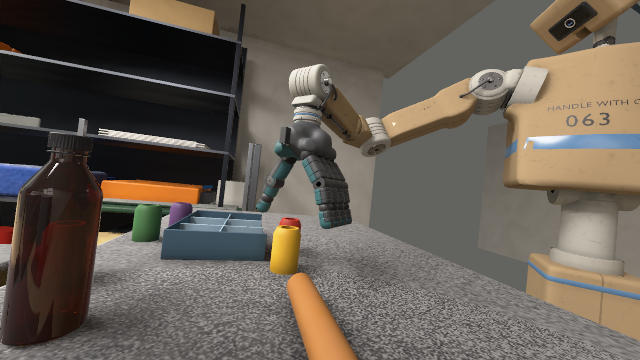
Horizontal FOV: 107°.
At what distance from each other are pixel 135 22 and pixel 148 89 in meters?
0.611

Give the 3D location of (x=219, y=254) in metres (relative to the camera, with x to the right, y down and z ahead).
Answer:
(-0.208, 0.155, 0.495)

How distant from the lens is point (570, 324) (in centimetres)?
37.6

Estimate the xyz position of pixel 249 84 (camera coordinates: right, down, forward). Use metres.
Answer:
(-1.067, -1.445, 3.610)

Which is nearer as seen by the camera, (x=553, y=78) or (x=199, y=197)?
(x=553, y=78)

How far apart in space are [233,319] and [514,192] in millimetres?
5623

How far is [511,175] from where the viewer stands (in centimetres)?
66.7

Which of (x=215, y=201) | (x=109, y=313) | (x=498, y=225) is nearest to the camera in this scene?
(x=109, y=313)

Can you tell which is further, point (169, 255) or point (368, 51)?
point (368, 51)

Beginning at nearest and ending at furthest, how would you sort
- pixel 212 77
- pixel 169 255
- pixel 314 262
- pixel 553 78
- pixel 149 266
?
1. pixel 149 266
2. pixel 169 255
3. pixel 314 262
4. pixel 553 78
5. pixel 212 77

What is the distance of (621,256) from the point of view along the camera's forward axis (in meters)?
3.125

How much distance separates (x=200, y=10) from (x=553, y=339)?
3.314 m

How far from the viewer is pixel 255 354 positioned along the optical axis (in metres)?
0.241

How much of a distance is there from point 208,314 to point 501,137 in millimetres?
6009

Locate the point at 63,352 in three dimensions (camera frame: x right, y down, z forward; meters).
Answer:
(-0.235, 0.158, 0.218)

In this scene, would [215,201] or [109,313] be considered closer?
[109,313]

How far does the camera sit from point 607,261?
0.548 meters

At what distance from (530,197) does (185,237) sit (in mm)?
5467

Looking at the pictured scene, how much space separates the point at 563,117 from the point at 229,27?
156.64 inches

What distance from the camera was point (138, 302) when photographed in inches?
12.26

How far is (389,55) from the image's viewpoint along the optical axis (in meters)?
3.703

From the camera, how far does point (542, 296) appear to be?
0.592 m

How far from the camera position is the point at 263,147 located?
3671mm
